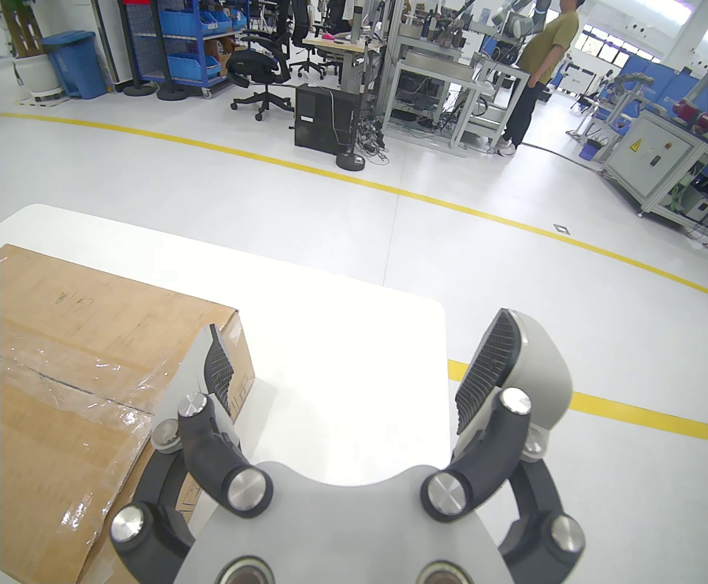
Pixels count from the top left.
Operator: Work out which of the spot at pixel (120, 322) and the table @ (342, 332) is closer to the camera.
Robot: the spot at pixel (120, 322)
Operator: What's the distance from my viewpoint to the box @ (82, 354)? No need to be exact.
Robot: 21 centimetres
Operator: closer one? the spot at pixel (145, 95) / the spot at pixel (625, 272)
Robot: the spot at pixel (625, 272)
Operator: camera distance: the spot at pixel (83, 300) less than the spot at pixel (117, 162)? (yes/no)
Robot: yes
Operator: How far back from the lens is the spot at pixel (254, 384)? No need to be exact.
Robot: 37 centimetres
Operator: Find the distance between the spot at pixel (181, 286) and the camera. No need to be exact.
Robot: 47 centimetres
